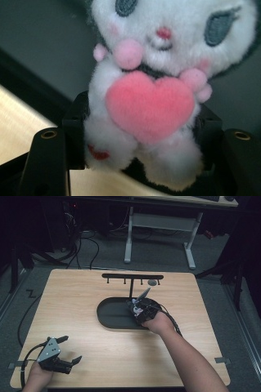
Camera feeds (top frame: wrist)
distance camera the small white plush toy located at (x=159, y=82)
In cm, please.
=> It's about 6.8 cm away.
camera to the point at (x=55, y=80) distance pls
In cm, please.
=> It's roughly 12.0 cm from the lens.
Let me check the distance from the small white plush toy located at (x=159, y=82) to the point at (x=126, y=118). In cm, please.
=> 1.9 cm
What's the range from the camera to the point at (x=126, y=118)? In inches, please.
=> About 2.7 in.
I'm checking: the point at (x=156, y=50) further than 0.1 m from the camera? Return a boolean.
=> false
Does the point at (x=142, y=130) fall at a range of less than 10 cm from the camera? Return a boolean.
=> true
